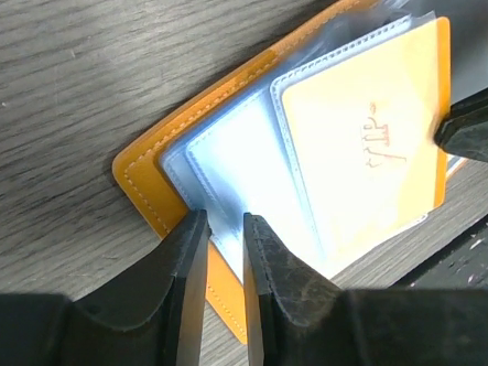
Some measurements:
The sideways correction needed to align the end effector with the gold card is 1.8 in right.
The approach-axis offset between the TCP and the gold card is 1.0 in.
